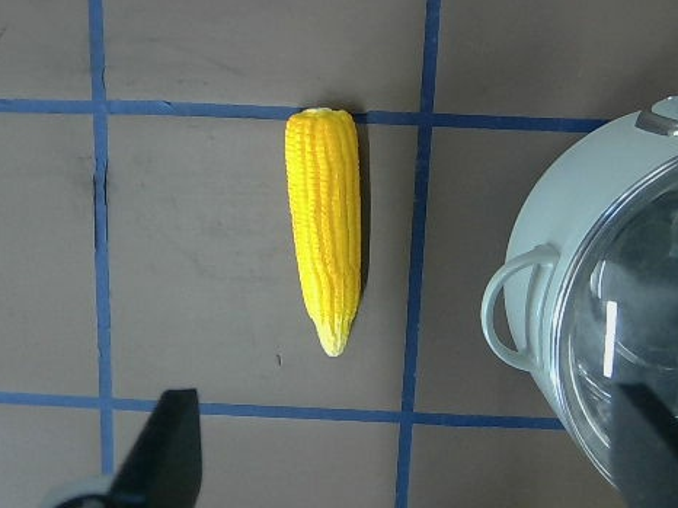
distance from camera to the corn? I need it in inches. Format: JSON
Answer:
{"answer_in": 17.8}
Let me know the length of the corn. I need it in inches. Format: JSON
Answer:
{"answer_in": 7.2}
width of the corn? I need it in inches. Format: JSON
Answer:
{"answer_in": 1.8}
